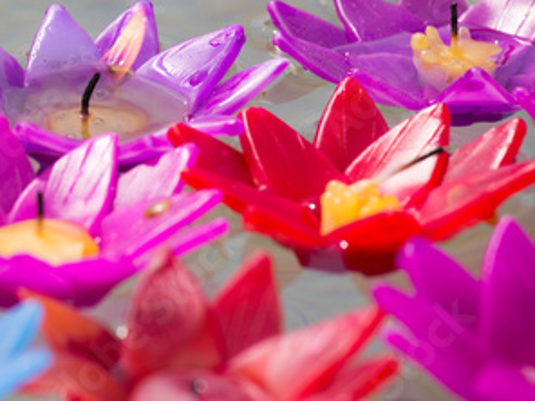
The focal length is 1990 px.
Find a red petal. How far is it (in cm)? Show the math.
Pixel: (308, 354)
Edge pixels: (235, 374), (382, 317)
Size in the image = √((382 - 235)² + (374 - 317)²) = 158 px
True size ≈ 3.3 cm
Depth = focal length × true size / size in the image = 1990 × 3.3 / 158 = 41.6 cm
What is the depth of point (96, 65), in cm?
55.7
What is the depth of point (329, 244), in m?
0.479
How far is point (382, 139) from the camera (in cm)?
50.6
